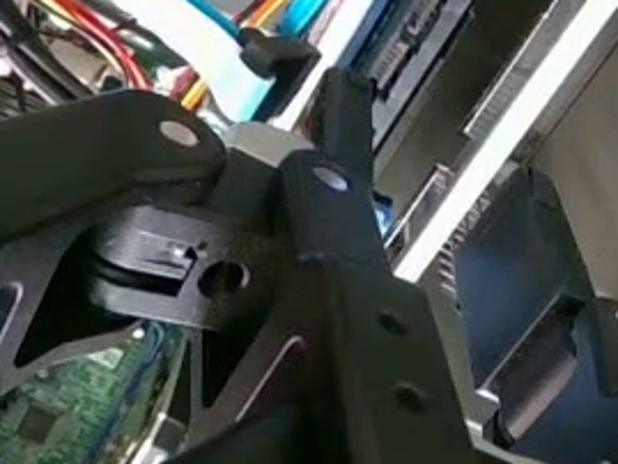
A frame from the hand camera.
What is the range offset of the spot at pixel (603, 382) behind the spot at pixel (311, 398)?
About 0.021 m further away.
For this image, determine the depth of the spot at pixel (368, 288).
I'd say 0.095 m.
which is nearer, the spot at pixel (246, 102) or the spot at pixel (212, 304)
the spot at pixel (212, 304)
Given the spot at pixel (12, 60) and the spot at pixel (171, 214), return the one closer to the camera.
I'd say the spot at pixel (171, 214).
